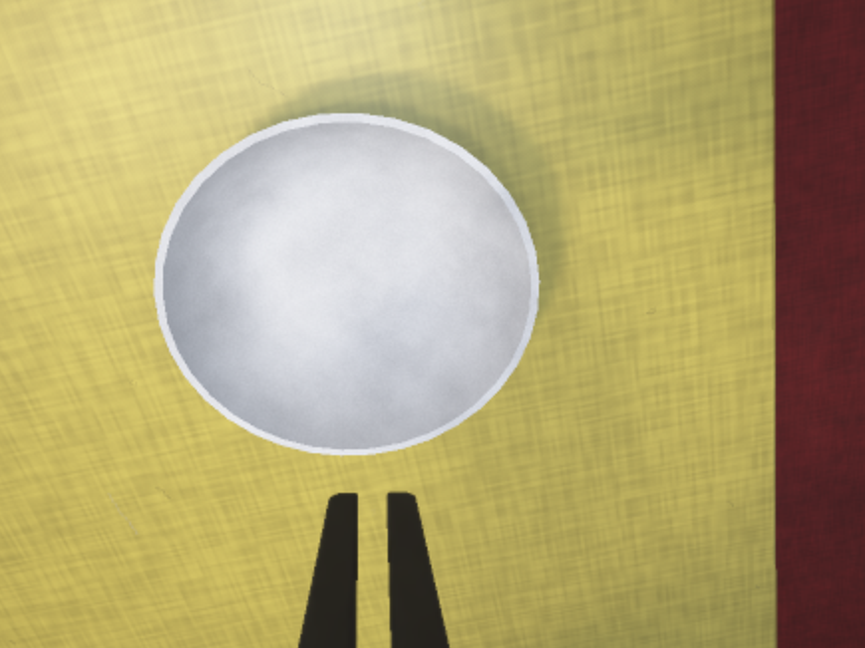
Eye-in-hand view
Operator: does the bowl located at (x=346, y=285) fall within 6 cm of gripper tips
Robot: No.
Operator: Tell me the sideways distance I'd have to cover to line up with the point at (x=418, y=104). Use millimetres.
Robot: 19 mm right.
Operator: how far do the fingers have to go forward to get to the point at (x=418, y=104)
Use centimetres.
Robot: 16 cm.
